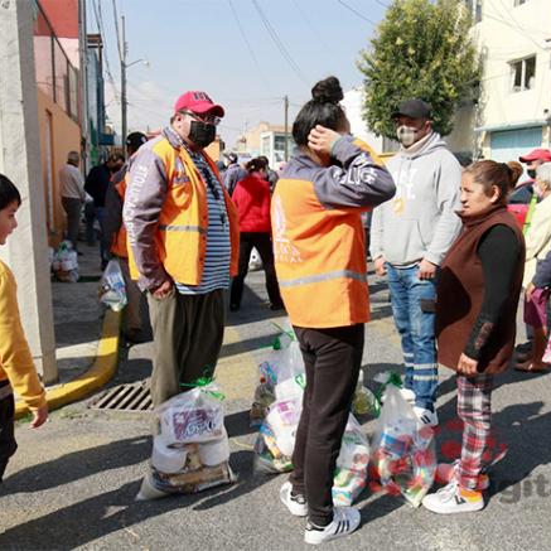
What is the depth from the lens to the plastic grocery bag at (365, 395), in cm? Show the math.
Edge pixels: (364, 370), (354, 414)
Real size across the line of sight ≈ 30.9 cm
Size in the image = √((364 − 354)² + (414 − 370)²) = 45 px
Focal length ≈ 620 px
Depth = focal length × real size / size in the image = 620 × 30.9 / 45 = 425.7 cm
